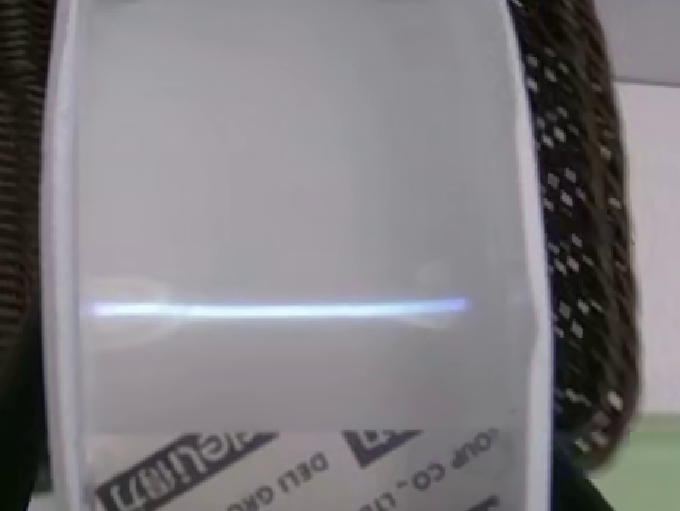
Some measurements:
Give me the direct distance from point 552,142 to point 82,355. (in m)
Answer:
0.304 meters or so.
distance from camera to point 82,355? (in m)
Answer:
0.066 meters.
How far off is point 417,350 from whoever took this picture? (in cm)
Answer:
Maybe 7.1 centimeters.
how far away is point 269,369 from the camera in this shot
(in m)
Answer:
Around 0.068 meters.
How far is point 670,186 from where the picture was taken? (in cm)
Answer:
Point 670,186 sits about 48.4 centimeters away.
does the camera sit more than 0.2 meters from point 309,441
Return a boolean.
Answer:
false
